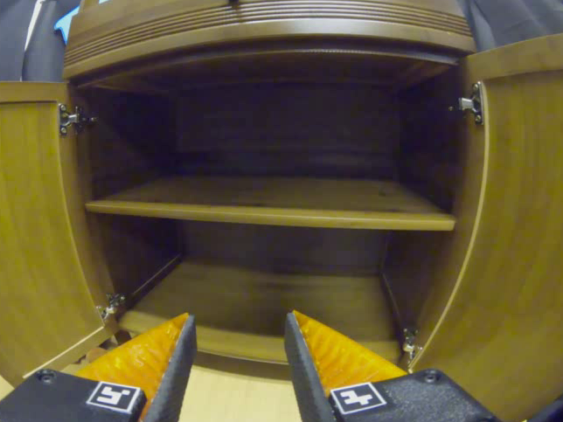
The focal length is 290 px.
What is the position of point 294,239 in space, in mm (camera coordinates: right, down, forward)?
(33, 83, 708)

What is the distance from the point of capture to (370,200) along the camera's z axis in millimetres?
404

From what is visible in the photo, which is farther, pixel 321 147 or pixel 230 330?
pixel 321 147

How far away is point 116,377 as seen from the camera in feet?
0.245

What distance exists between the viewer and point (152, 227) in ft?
1.927

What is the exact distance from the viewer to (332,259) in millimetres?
715

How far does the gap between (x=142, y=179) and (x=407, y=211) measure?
49.1 centimetres

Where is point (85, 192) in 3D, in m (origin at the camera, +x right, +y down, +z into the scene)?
(-0.306, -0.033, 0.362)

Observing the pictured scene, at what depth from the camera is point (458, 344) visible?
10.60 inches

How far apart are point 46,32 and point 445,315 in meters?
1.452

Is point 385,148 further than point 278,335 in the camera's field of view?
Yes

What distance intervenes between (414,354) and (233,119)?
2.091 feet

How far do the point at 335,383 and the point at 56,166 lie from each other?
1.394 feet

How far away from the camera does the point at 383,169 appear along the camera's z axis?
1.975 feet

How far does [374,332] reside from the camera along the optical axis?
1.594 feet

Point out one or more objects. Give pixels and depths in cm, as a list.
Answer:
- shoe cabinet (274, 18): 24.0 cm
- shelf (274, 203): 38.3 cm

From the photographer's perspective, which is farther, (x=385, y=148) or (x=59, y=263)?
(x=385, y=148)

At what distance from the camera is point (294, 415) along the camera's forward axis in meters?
0.374
